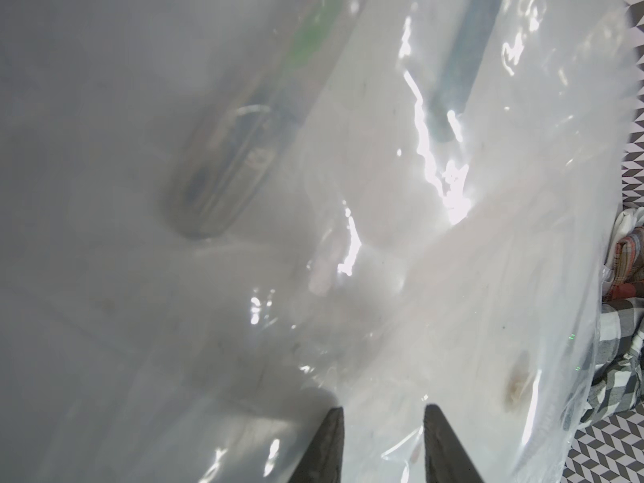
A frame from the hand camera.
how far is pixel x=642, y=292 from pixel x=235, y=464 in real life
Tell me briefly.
About 28 in apart.

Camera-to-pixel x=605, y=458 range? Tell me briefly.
Pixel x=605, y=458 sits about 23 in away.

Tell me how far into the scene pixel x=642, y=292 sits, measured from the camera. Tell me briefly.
I'd estimate 17 in.

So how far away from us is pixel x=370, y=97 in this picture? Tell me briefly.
Estimated at 3 in.

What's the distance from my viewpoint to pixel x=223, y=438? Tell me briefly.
The camera is 3 in from pixel x=223, y=438.

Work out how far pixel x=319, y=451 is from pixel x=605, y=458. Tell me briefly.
About 38 in, straight-line.

